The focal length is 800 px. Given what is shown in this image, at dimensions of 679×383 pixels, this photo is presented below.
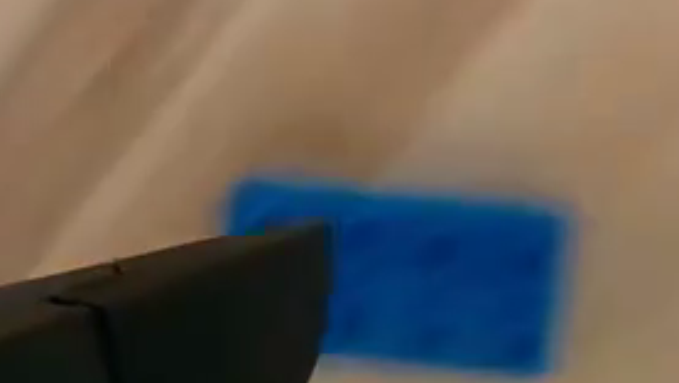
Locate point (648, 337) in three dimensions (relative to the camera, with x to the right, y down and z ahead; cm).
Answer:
(7.0, 3.4, 17.5)

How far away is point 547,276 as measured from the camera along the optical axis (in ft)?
0.522

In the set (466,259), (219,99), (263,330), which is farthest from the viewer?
(219,99)

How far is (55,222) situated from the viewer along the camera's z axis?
0.189 metres

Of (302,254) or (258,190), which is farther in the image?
(258,190)

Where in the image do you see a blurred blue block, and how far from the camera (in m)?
(403, 276), 0.162 m

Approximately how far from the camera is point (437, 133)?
0.174 metres

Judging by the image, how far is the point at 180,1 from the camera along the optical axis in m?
0.178

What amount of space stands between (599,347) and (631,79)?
2.41 inches

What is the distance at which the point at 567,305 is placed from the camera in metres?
0.176

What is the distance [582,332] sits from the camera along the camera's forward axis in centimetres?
17.7

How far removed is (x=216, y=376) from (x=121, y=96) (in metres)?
0.116

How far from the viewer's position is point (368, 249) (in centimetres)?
16.1

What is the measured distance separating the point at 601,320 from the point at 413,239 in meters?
0.052

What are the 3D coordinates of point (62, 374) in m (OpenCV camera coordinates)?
(-0.020, 0.014, 0.067)

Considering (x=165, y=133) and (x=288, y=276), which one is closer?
(x=288, y=276)

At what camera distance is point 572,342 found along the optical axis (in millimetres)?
177
